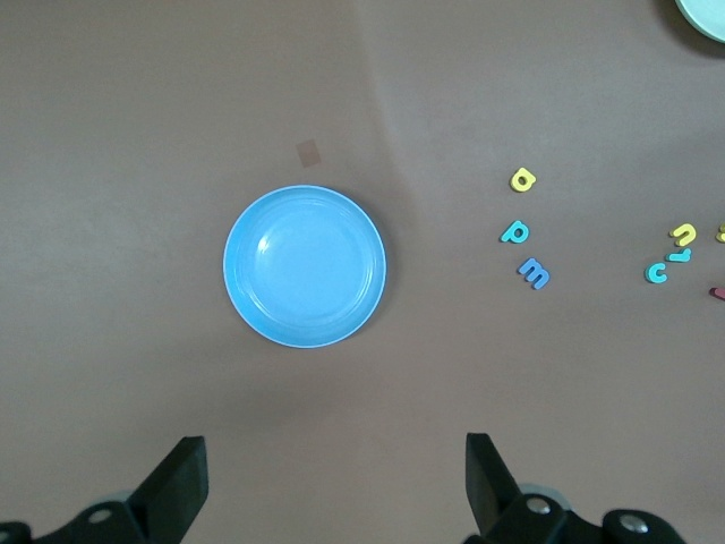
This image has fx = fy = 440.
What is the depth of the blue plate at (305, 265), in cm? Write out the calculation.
Real span ≈ 19.9 cm
Edges: (246, 208), (363, 324)
Apparent span = √((363 - 246)² + (324 - 208)²) = 165 px
Depth = focal length · real span / apparent span = 440 · 19.9 / 165 = 53.1 cm
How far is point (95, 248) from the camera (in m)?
0.56
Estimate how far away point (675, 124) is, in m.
0.53
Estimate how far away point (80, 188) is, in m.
0.55
